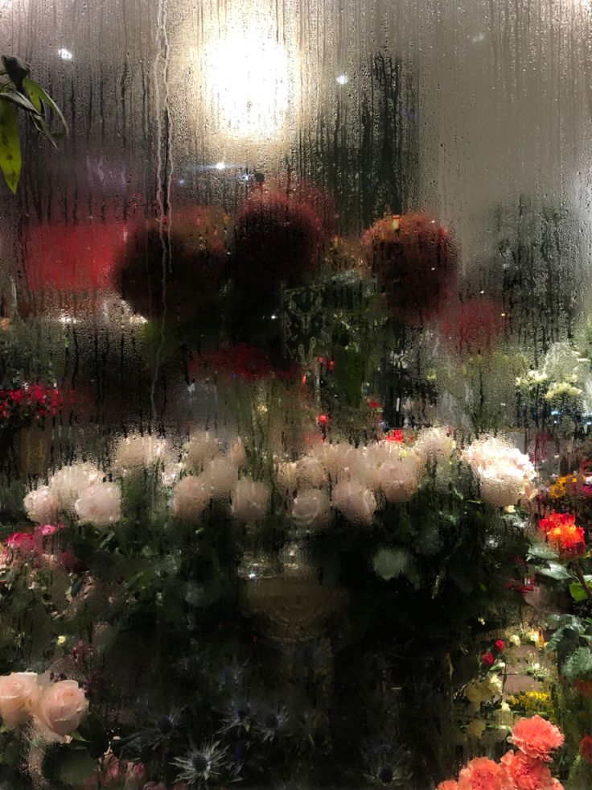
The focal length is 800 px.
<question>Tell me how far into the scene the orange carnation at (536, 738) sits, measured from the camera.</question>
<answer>1020 millimetres</answer>
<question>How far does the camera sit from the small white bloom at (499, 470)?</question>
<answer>1052 millimetres</answer>
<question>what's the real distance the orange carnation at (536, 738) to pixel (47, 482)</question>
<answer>719 millimetres</answer>
